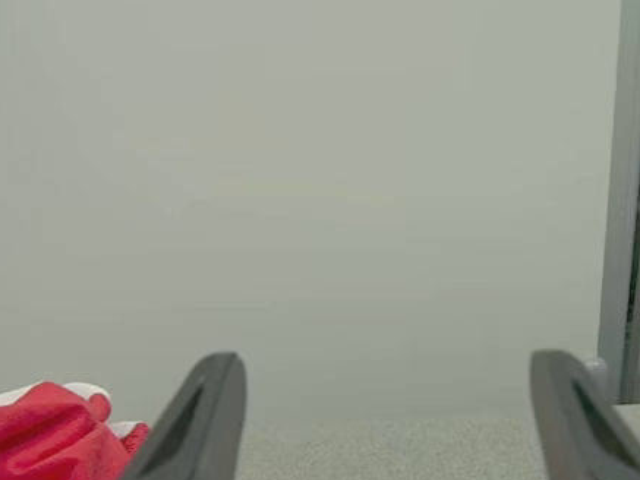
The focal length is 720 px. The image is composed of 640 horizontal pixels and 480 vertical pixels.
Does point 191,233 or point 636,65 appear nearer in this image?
point 636,65

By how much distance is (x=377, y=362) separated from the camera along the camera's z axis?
77.2 cm

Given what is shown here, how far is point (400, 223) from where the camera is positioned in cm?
72.4

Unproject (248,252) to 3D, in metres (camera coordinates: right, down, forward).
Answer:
(-0.071, 0.014, 0.748)

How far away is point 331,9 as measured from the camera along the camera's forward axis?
67.3 cm

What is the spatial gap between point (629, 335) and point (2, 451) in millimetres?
645

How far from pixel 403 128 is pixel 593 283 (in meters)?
0.26

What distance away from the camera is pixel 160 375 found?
31.31 inches

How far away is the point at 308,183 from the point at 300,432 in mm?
324

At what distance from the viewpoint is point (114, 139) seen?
0.73m

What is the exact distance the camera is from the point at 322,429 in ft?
1.48

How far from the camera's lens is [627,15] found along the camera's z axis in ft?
2.13

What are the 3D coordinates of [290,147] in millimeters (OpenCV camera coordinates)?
(-26, -88, 712)

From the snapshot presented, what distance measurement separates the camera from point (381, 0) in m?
0.67

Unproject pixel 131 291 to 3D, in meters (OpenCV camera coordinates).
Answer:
(-0.193, 0.056, 0.772)

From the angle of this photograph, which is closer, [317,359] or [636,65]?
[636,65]

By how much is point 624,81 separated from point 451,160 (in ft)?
0.58

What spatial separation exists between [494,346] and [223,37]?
0.41 m

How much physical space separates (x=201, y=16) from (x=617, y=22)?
376mm

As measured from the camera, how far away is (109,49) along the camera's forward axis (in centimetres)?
70.1
